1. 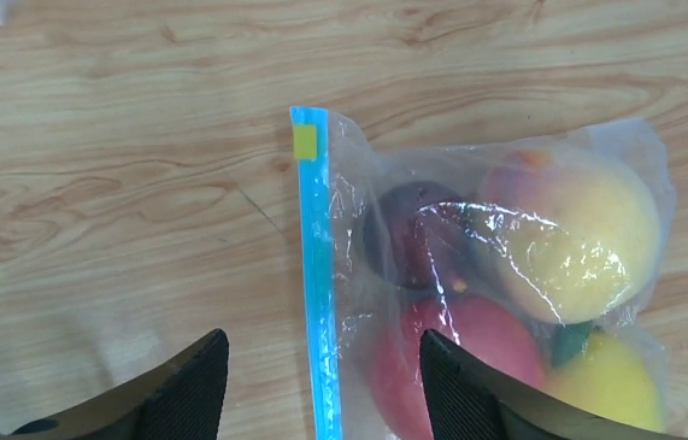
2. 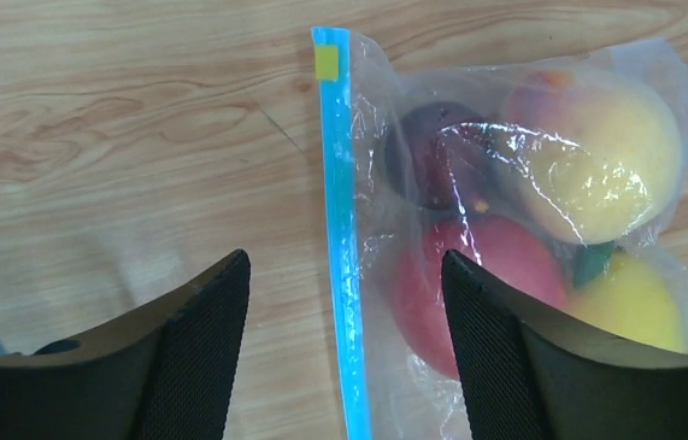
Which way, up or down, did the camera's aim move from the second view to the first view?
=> up
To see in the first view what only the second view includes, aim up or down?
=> down
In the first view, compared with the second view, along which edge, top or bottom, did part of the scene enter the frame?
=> top
